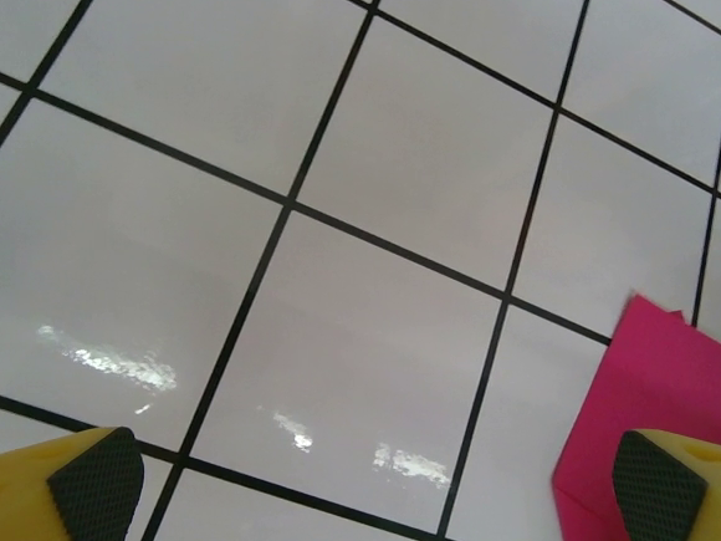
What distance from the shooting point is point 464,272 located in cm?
20.7

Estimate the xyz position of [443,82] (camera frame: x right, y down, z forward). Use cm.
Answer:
(3.8, -8.5, 22.2)

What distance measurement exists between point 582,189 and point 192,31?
18.5 cm

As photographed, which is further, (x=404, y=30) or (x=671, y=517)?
(x=404, y=30)

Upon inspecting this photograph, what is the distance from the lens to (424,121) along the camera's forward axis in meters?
0.22

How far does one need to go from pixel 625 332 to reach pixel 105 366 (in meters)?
0.21

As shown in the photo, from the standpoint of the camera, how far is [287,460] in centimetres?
17.6

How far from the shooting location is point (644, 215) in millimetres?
238

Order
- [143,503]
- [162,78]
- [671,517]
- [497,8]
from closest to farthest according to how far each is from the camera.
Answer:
[671,517]
[143,503]
[162,78]
[497,8]

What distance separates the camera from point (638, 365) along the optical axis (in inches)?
8.66

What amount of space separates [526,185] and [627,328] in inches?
3.17

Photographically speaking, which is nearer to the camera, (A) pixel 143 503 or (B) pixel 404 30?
(A) pixel 143 503

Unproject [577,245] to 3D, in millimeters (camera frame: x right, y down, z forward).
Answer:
(100, -11, 224)

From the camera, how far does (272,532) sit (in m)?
0.17

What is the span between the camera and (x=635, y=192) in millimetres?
239

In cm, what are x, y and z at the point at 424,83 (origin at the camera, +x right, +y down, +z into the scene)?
(2.9, -8.3, 22.0)

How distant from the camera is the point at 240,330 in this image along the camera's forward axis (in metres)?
0.18

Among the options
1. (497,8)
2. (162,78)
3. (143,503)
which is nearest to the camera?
(143,503)

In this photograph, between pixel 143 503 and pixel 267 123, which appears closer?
pixel 143 503

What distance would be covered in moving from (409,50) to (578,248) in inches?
4.67

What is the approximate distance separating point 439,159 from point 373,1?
0.258 feet

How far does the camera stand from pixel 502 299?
209 millimetres

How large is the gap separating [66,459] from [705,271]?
27.5 cm
